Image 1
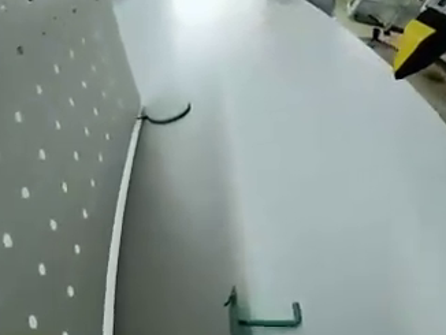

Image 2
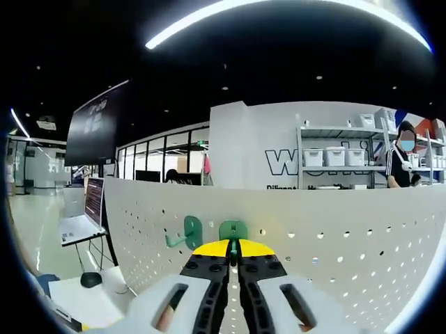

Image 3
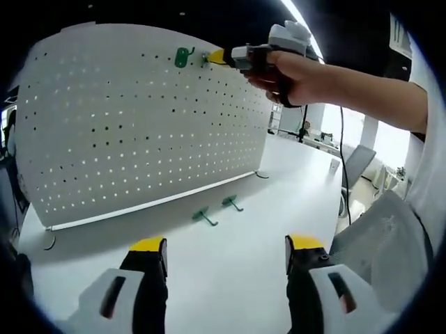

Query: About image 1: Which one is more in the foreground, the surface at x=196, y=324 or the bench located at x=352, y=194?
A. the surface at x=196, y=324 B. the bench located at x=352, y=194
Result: A
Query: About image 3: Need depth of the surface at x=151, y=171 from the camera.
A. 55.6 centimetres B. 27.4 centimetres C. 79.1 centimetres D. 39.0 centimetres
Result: B
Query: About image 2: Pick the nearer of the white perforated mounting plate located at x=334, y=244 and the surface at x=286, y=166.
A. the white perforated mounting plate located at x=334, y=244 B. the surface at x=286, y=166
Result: A
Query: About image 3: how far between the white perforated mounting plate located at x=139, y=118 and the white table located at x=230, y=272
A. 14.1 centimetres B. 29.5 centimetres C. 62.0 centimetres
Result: B
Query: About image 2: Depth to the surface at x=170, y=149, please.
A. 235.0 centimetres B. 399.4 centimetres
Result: B
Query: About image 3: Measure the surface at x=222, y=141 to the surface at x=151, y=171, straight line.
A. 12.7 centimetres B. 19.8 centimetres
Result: B
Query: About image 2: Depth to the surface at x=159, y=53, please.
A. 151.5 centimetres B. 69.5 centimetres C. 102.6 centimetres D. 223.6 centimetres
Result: A
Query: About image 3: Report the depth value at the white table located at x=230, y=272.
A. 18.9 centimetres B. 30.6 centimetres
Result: A
